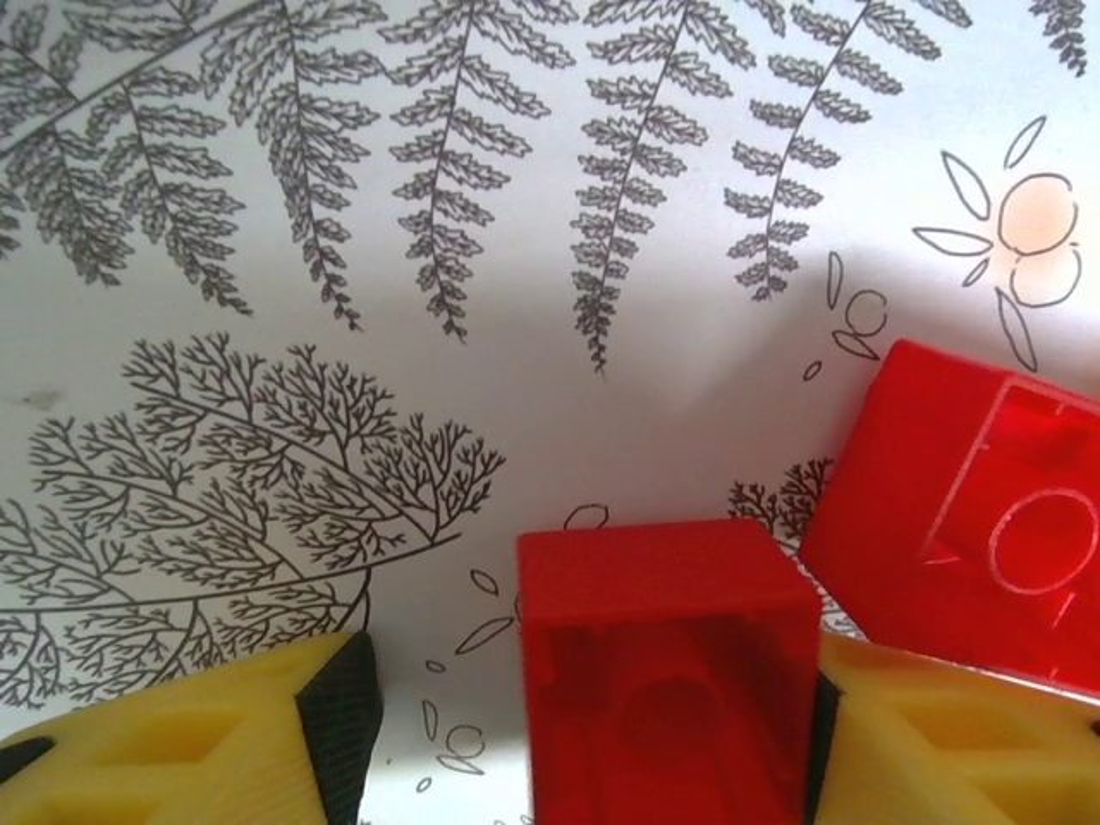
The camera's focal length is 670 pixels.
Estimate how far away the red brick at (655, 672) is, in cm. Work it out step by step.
Real size ≈ 3.1 cm
Edges: (523, 672), (817, 672)
Apparent size = 817 − 523 = 294 px
Depth = focal length × real size ÷ apparent size = 670 × 3.1 ÷ 294 = 7.1 cm
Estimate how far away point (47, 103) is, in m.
0.071
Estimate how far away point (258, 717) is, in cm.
6.7
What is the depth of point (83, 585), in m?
0.087
